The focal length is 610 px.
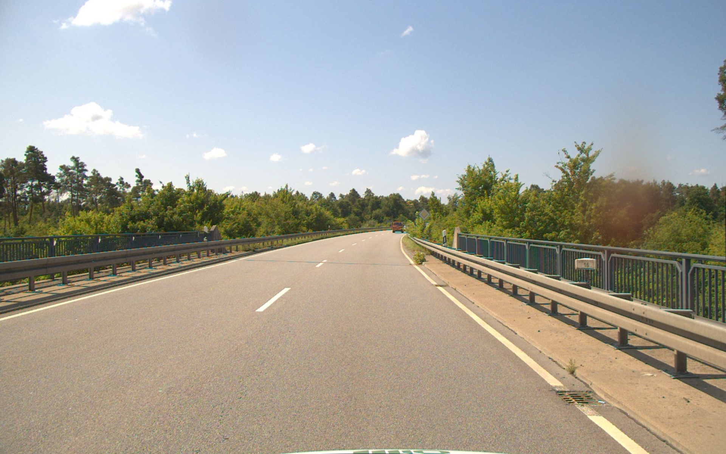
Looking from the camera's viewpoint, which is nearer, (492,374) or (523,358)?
(492,374)

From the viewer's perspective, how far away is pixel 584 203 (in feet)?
102

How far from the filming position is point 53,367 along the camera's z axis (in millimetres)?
6434

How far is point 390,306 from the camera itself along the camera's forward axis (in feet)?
38.8

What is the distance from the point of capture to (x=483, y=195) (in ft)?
149

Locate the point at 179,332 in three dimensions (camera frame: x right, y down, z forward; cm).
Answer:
(-271, 149, 874)

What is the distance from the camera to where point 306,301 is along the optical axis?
1233 centimetres

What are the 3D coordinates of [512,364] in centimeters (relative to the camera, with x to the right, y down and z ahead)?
(161, 151, 685)

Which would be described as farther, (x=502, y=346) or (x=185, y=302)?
(x=185, y=302)

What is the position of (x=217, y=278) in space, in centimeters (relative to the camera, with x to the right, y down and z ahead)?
(-429, 148, 1735)

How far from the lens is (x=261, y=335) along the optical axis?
8426 millimetres

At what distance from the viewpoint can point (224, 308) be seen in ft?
36.4

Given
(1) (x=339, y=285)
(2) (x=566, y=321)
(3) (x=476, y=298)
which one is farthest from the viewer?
(1) (x=339, y=285)

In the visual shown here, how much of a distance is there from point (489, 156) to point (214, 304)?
3811 centimetres

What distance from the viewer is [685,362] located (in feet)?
19.3

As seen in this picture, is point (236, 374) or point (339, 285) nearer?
point (236, 374)

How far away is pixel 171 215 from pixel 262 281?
61.6 feet

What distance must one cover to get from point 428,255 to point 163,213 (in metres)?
15.9

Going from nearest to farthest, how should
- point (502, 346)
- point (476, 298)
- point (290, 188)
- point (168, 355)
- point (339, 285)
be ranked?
point (168, 355)
point (502, 346)
point (476, 298)
point (339, 285)
point (290, 188)

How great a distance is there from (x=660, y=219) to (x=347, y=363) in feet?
210

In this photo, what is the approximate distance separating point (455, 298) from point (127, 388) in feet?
28.1

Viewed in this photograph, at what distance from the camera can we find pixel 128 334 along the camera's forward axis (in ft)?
27.4

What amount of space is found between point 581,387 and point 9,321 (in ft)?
27.1
